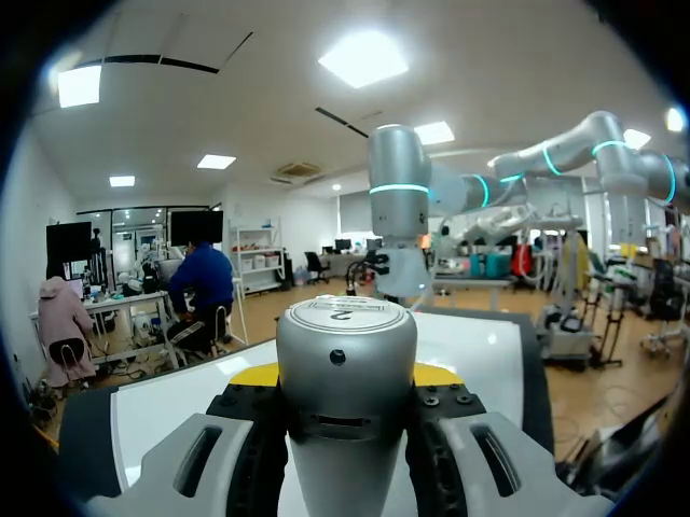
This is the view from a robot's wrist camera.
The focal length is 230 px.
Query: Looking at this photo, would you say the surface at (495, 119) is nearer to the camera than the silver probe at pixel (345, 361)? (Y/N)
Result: N.
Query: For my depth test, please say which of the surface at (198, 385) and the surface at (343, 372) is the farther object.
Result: The surface at (198, 385).
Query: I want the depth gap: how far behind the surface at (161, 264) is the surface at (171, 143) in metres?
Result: ~0.58 m.
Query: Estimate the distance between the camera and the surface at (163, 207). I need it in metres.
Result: ~4.16 m.
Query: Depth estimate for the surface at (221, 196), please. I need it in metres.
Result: ~4.60 m.
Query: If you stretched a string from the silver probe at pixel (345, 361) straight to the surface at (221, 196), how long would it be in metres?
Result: ~5.72 m.
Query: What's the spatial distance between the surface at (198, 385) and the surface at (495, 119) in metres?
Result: ~3.61 m.
